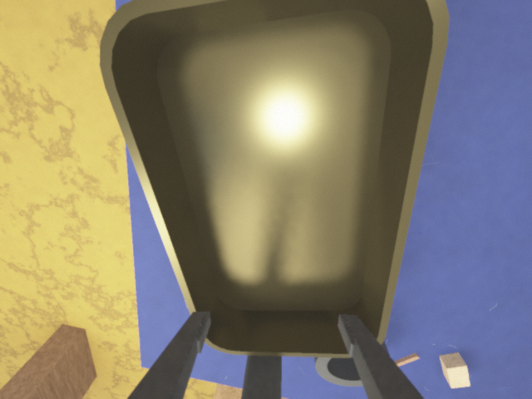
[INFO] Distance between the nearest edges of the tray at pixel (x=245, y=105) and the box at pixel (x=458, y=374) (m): 0.19
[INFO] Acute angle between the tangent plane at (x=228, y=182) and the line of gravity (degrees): 90
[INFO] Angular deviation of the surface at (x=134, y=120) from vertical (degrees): 0
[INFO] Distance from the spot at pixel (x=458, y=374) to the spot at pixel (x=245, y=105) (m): 0.52
